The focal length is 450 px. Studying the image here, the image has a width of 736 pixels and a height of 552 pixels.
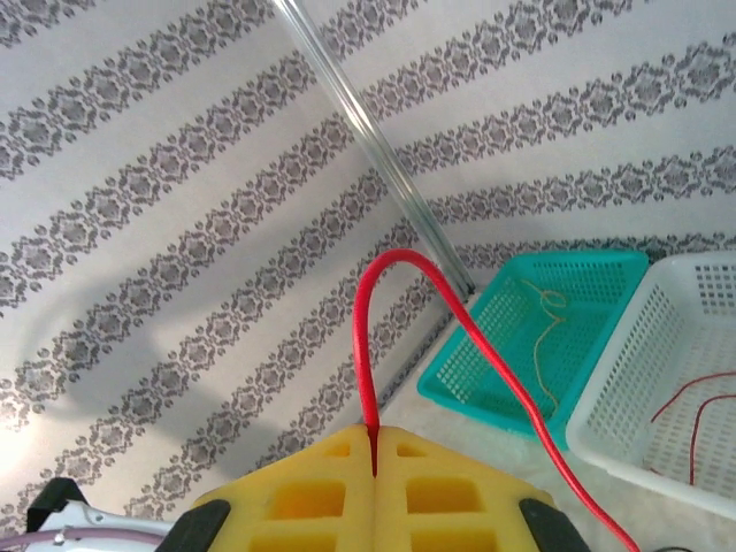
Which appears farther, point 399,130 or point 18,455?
point 399,130

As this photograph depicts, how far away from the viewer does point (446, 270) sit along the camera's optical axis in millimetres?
1087

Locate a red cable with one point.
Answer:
(377, 262)

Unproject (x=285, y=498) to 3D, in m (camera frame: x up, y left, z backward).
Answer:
(-0.034, 0.013, -0.070)

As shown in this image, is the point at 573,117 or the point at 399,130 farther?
the point at 399,130

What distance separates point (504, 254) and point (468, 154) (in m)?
0.245

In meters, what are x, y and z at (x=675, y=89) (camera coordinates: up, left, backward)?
(0.235, -0.376, -0.548)

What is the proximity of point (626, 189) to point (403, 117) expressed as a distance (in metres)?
0.418

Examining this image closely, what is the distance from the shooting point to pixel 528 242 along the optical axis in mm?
896

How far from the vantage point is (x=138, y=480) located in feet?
2.417

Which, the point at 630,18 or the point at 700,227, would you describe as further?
the point at 700,227

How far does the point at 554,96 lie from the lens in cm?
65.3

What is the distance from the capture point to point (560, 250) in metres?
0.854

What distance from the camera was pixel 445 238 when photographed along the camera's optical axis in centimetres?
105.8

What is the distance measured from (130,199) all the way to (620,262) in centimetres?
78.5

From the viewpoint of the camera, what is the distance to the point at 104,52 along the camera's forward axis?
68.3cm

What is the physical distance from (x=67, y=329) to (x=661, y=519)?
82.5 cm

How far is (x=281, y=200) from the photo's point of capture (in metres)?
0.857
